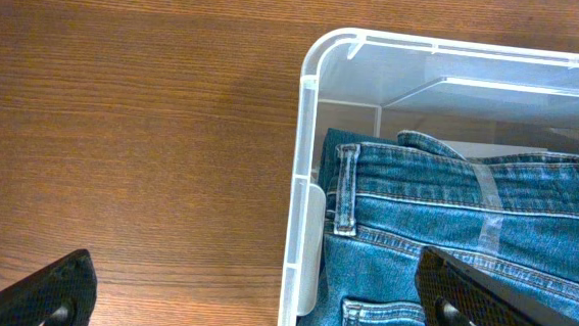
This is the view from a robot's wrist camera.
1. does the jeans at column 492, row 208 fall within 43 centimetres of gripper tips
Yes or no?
yes
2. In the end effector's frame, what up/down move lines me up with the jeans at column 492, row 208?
down by 5.7 centimetres
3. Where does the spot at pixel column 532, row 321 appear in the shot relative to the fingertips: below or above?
below
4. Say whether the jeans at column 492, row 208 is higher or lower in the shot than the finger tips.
higher
